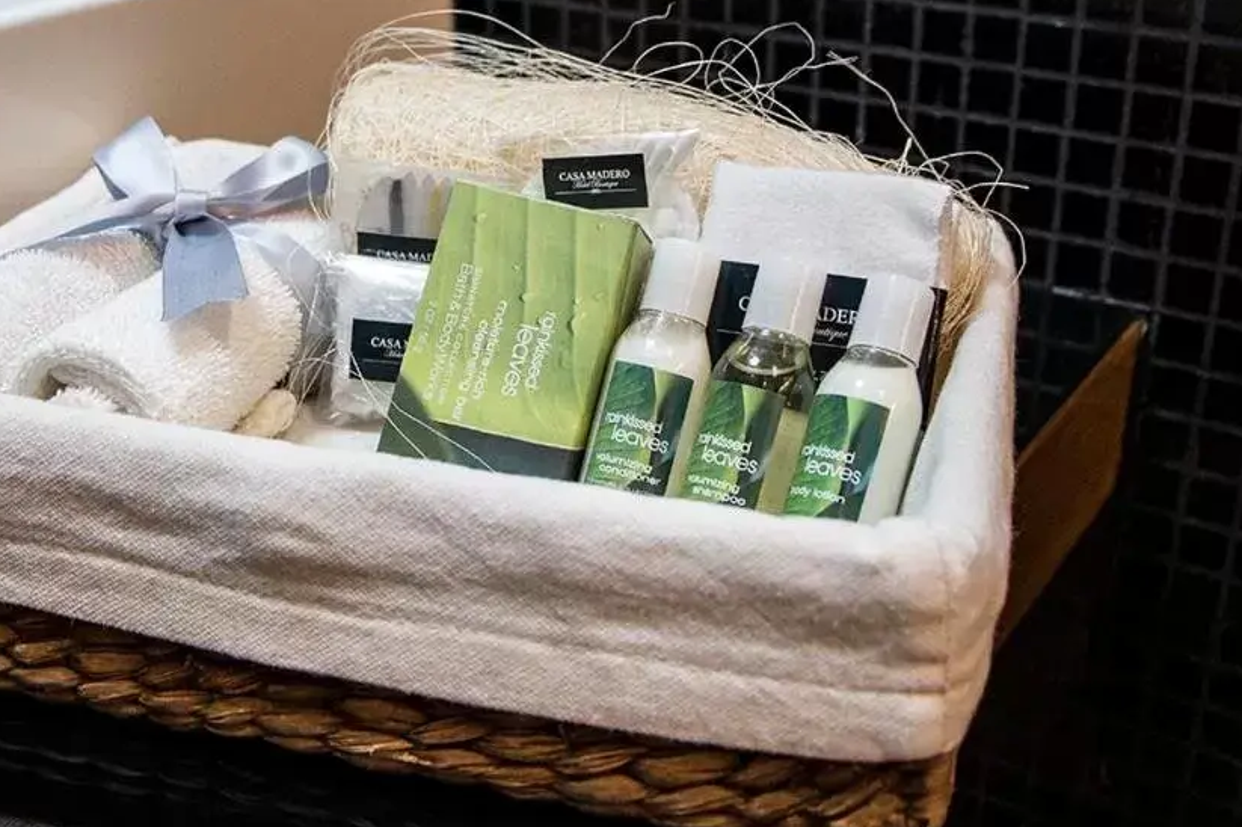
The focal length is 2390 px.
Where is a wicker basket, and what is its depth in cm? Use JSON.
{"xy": [368, 716], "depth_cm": 69.5}
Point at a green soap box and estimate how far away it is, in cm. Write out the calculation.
Position in the image: (516, 334)
Endpoints: (456, 462), (572, 209)
Span in the image = sqrt((572 - 456)^2 + (462 - 209)^2) = 278 px
Actual span: about 8.9 cm
Distance = focal length * actual span / span in the image = 2390 * 8.9 / 278 = 76.5 cm
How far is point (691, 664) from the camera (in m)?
0.65
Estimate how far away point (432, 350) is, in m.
0.76
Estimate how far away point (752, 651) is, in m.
0.65
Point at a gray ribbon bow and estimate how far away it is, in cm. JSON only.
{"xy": [192, 219], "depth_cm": 84.1}
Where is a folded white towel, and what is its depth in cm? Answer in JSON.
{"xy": [5, 310], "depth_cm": 79.5}
